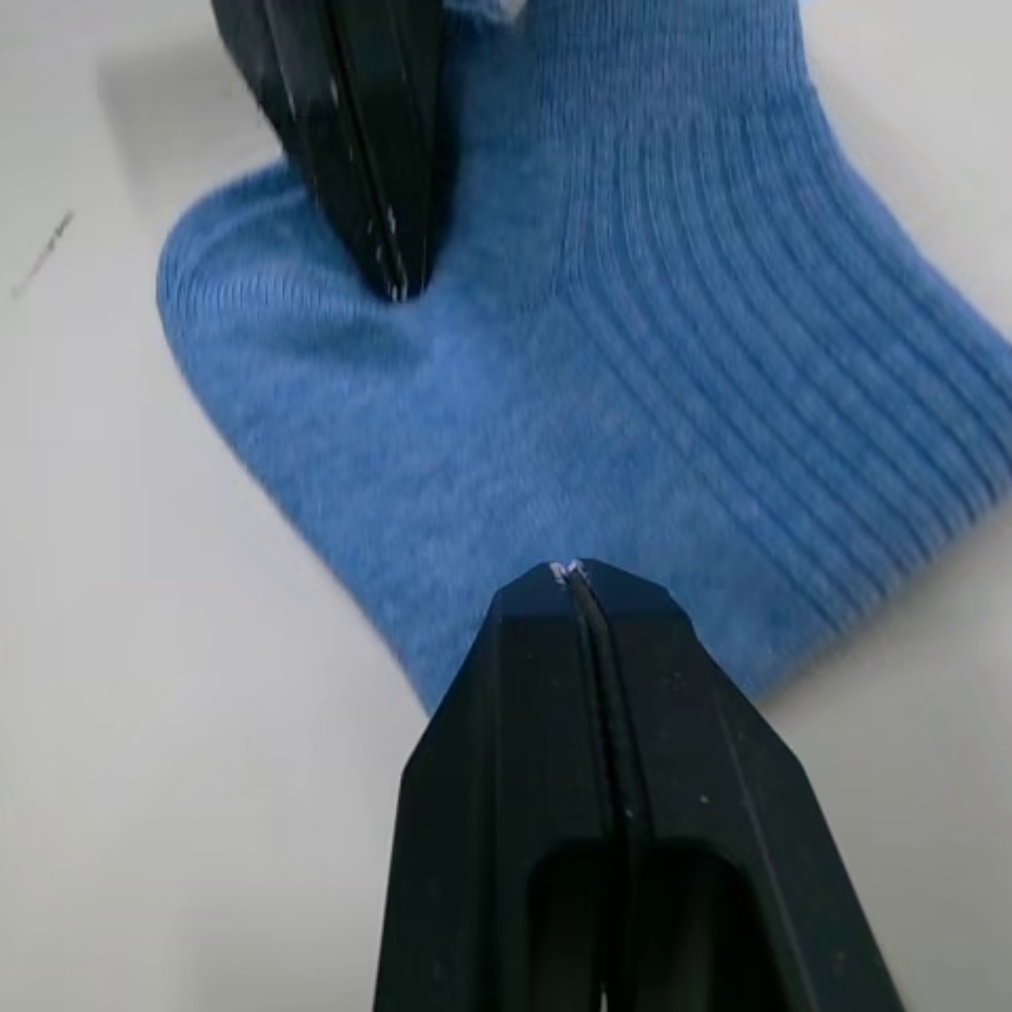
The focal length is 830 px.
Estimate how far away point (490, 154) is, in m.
0.131
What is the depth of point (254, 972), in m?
0.099
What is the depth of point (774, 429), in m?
0.104
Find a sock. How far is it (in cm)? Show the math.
Location: (682, 363)
Edge pixels: (327, 561), (858, 177)
Size in pixels = √((858 - 327)² + (561 - 177)²) = 655 px
Physical size ≈ 9.1 cm
Depth = focal length · physical size / size in pixels = 830 · 9.1 / 655 = 11.5 cm
